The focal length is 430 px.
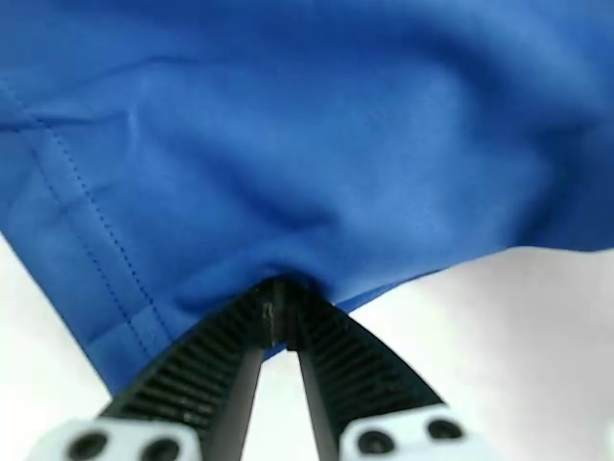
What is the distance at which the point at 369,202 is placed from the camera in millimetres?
121

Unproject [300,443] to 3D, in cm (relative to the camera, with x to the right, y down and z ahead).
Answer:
(-0.2, 7.1, 14.7)

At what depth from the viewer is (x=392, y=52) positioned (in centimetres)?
11.1

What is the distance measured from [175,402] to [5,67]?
0.324ft

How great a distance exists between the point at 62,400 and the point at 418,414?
0.407 ft

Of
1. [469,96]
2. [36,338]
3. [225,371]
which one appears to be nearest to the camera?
[225,371]

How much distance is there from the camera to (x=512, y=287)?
5.14 inches

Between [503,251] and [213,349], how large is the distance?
3.45 inches

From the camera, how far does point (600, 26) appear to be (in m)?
0.105

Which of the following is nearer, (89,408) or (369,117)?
(369,117)

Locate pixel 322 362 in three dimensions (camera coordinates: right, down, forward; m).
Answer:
(0.003, 0.028, 0.093)

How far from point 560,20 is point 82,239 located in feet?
0.464

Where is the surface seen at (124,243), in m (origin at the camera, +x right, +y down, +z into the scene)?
(-0.054, 0.004, 0.130)

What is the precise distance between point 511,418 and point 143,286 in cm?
12.5

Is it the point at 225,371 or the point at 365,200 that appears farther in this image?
the point at 365,200

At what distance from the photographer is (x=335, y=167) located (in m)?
0.119

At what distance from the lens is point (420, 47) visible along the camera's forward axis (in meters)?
0.109

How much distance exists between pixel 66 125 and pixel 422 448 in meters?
0.118

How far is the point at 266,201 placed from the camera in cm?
12.3

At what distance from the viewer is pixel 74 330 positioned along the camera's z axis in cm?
13.9

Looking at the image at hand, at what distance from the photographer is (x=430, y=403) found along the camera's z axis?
81 millimetres

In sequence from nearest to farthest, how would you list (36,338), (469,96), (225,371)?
(225,371), (469,96), (36,338)
